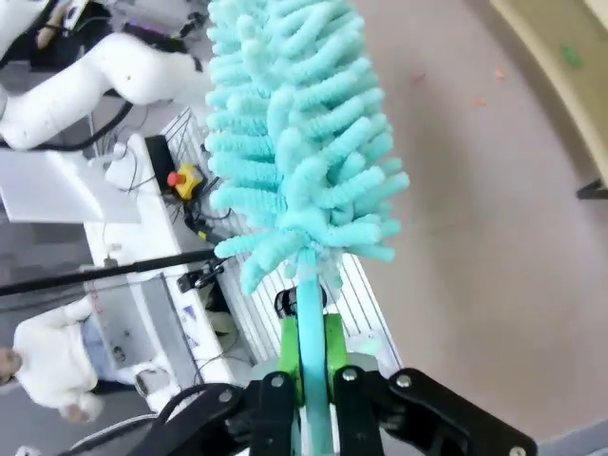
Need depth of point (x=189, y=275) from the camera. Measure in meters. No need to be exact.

0.94 meters

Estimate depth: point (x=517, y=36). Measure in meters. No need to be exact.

0.39 meters

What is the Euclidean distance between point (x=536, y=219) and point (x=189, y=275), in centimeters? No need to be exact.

84 centimeters

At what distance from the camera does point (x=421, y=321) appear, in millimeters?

570 millimeters

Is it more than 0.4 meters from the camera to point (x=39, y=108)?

Yes

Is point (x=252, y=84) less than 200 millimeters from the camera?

Yes

